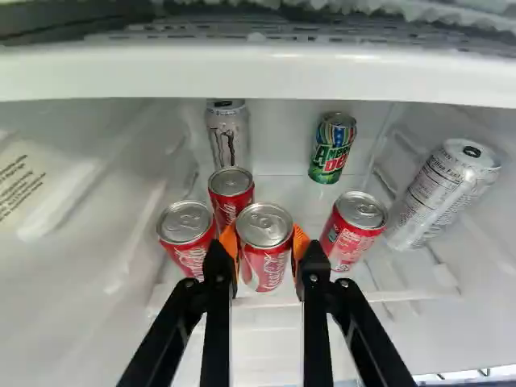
Q1. What's the real length of the green can seen at <335, 133>, longest dimension? I need it in inches. Just the number.
A1. 4.9

Q2. Next, the distance between the tall can seen at <459, 169> and the green can seen at <335, 133>. I need it in inches. Just the number.
A2. 6.5

Q3. For my lab report, what is the width of the green can seen at <335, 133>? I need it in inches. Just the number.
A3. 2.4

Q4. From the camera's point of view, is the silver can seen at <226, 114> or the similar red can seen at <357, 219> farther away?
A4. silver can

